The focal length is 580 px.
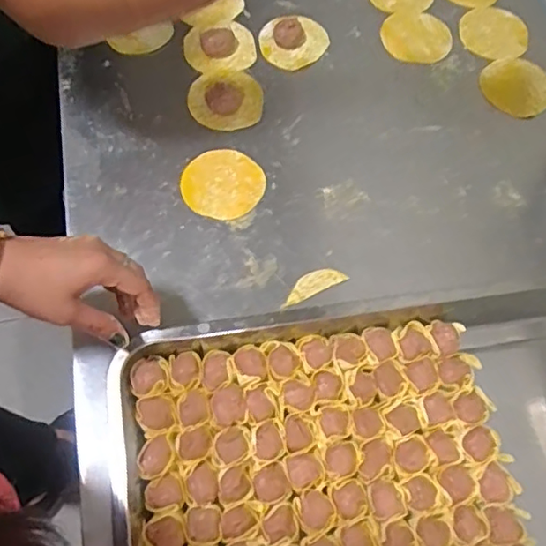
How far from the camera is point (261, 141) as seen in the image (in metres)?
0.614

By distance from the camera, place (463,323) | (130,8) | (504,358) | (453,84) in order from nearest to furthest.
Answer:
(130,8) → (463,323) → (453,84) → (504,358)

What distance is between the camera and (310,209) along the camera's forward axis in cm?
59.2

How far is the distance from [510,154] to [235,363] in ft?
1.233

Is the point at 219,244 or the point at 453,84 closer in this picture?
the point at 219,244

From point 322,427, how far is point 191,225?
0.231 metres

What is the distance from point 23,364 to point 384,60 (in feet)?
3.524

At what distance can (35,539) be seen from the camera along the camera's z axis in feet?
0.964

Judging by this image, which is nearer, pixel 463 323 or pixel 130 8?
pixel 130 8

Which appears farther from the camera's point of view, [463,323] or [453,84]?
[453,84]

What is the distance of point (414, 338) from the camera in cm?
51.5

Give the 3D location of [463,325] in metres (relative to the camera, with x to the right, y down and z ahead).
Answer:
(0.169, 0.045, 0.530)

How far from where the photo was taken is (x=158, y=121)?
0.625 m

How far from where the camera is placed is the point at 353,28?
677mm

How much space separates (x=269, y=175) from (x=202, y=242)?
9.9 cm

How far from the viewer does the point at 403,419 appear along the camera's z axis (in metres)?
0.492

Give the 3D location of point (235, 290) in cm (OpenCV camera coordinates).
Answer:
(-3.7, 1.6, 55.6)

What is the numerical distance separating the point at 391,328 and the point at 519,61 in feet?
1.239

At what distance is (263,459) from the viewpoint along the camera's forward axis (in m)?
0.474

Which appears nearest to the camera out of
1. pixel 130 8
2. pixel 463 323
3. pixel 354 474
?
pixel 130 8

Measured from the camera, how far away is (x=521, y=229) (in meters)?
0.601

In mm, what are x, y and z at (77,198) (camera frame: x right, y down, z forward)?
(-200, -77, 586)

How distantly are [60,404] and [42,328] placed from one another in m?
0.183
